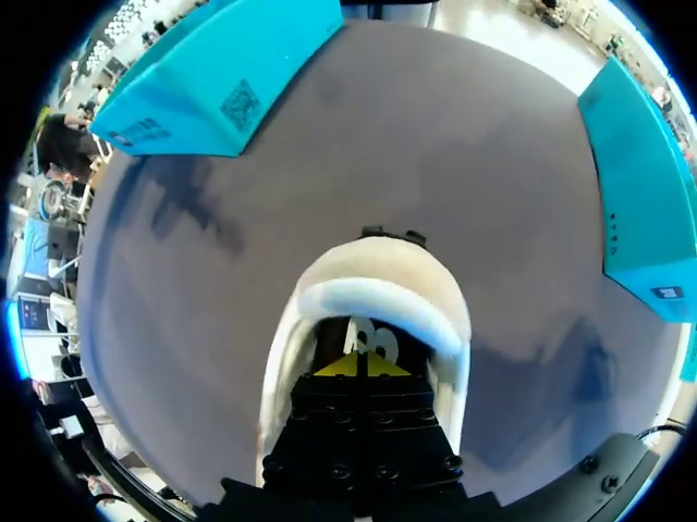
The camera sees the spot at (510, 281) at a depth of 15.8 cm.
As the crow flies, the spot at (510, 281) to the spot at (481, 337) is 5.1 cm.
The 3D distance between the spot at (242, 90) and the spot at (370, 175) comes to 15.2 cm.
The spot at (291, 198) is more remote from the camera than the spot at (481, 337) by 2.5 cm.
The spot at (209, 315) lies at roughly 17.5 cm from the camera.
